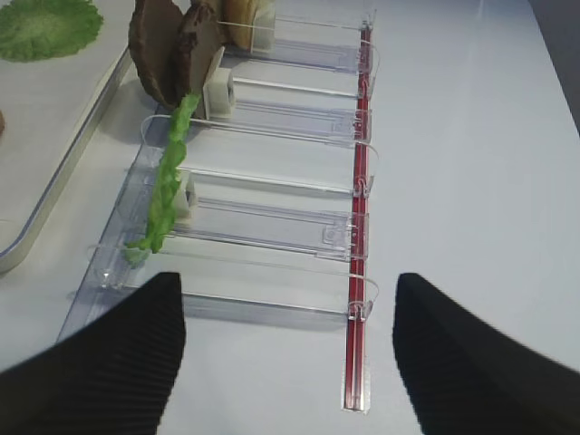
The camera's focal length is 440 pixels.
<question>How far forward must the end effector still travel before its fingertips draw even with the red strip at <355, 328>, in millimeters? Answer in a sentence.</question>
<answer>For the fingertips to be even with the red strip at <355, 328>, the arm must advance 136 mm.</answer>
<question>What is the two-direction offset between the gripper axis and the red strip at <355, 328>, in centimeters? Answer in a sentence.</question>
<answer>The in-plane displacement from the gripper axis to the red strip at <355, 328> amounts to 4.3 cm to the right and 11.5 cm down.</answer>
